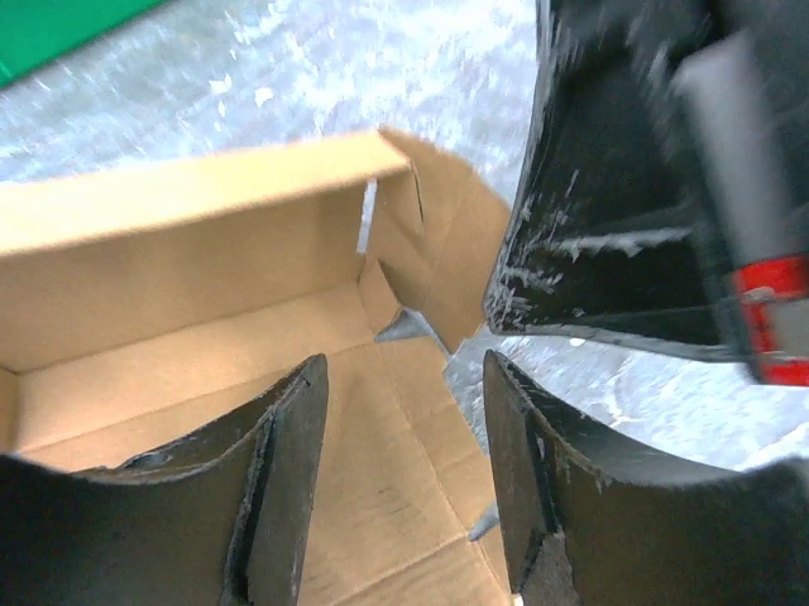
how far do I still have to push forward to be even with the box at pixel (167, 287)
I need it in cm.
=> 2.6 cm
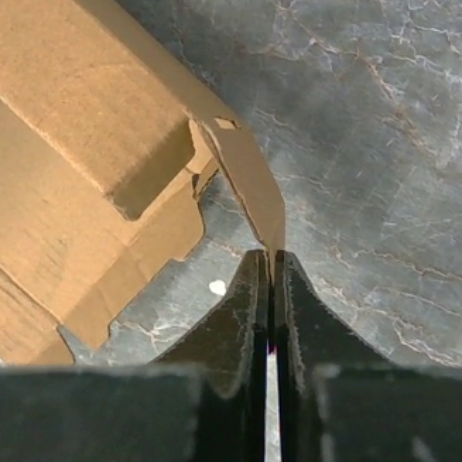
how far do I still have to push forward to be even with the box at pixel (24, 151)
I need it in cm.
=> 5.7 cm
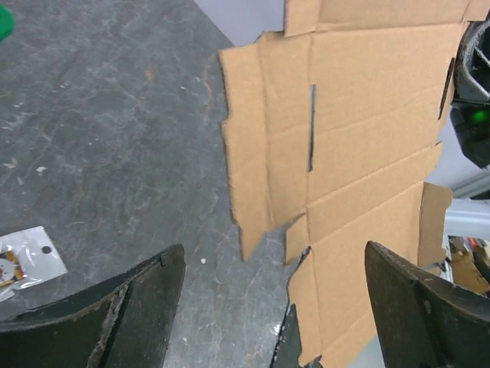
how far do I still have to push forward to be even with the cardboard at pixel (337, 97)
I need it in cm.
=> 5.4 cm
